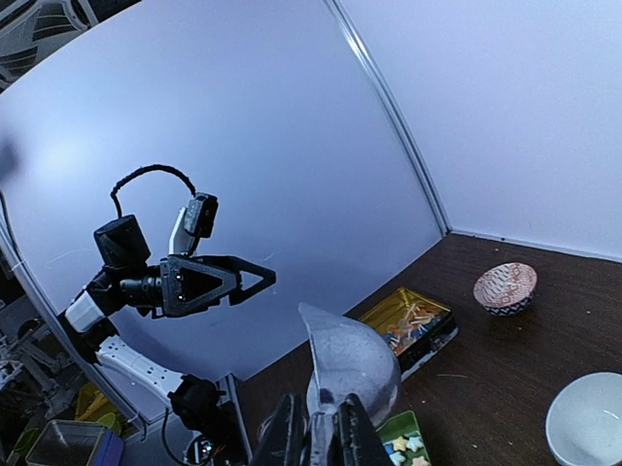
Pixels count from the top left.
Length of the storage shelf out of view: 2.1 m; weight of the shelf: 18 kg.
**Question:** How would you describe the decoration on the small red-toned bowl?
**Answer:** It has a fine, repeating red and white pattern on the inside.

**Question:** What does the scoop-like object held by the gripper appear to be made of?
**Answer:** It appears to be made of translucent plastic.

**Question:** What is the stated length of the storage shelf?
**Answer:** 2.1 m

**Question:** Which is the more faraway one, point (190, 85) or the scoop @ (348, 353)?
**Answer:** point (190, 85)

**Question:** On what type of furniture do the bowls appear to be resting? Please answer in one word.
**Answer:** Table

